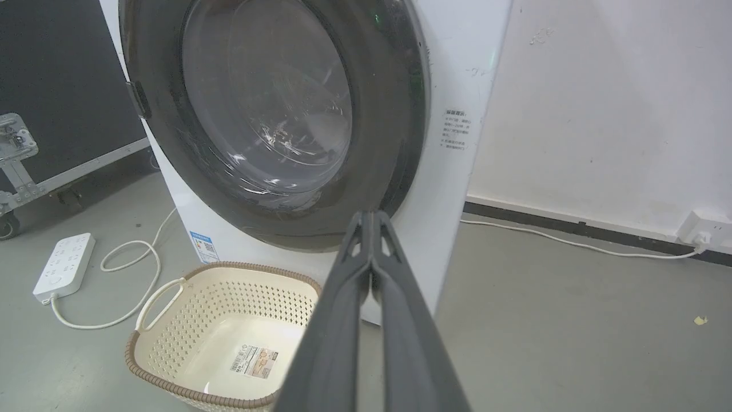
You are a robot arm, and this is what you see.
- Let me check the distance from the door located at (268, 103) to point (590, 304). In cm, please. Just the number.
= 84.8
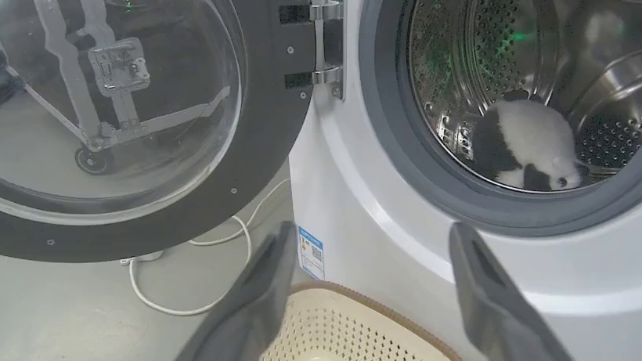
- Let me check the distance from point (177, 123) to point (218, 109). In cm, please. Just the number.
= 3.9
